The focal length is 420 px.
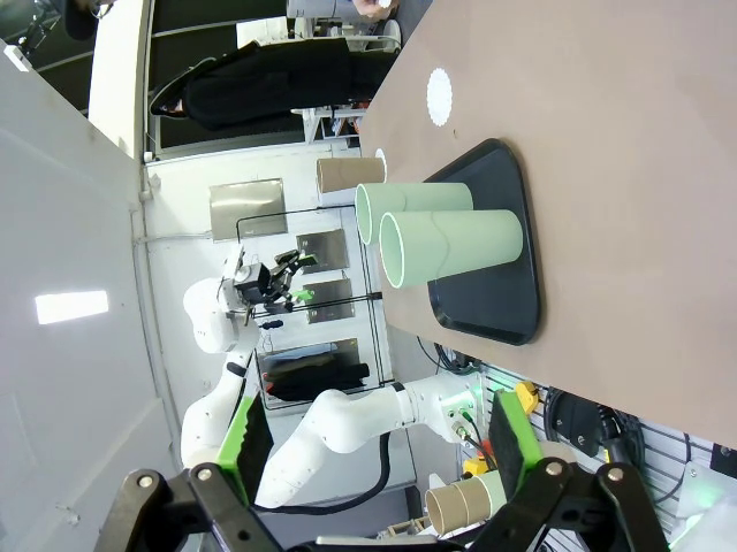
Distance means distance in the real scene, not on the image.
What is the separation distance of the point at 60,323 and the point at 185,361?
6.265ft

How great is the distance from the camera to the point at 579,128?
1.153ft

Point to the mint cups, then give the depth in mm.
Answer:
(449, 247), 448 mm

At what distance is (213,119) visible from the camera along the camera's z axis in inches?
89.38

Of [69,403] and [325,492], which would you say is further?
[325,492]

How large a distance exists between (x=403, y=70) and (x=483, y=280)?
18.06 inches

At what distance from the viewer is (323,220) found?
4205mm

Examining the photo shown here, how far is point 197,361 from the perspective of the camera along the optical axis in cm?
401.0

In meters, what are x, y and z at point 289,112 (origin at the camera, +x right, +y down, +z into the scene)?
(-0.520, -1.103, 2.474)

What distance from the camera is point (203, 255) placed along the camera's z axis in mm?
4040

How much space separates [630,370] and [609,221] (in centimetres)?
14.0

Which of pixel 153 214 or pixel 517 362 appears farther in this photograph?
pixel 153 214

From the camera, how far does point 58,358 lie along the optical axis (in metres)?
2.065

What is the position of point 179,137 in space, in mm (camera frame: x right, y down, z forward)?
(-2124, -1639, 4099)

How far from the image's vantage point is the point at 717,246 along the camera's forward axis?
22.8 cm

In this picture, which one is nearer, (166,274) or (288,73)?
(288,73)

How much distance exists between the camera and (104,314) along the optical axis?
111.65 inches

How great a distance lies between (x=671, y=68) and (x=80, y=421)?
3072mm
